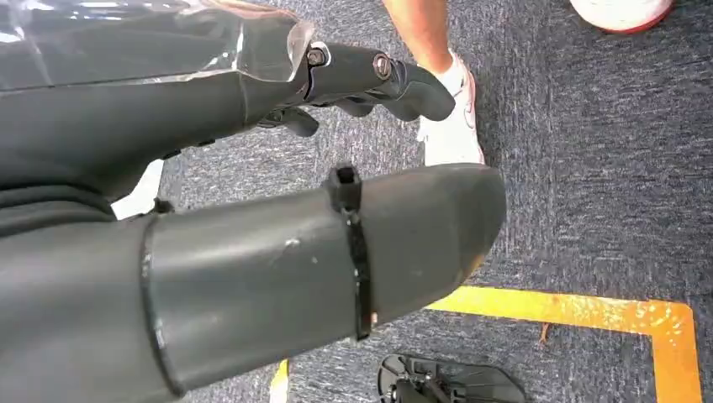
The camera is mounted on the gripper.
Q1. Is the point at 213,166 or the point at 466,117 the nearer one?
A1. The point at 466,117.

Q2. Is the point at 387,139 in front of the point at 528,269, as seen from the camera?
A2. No.

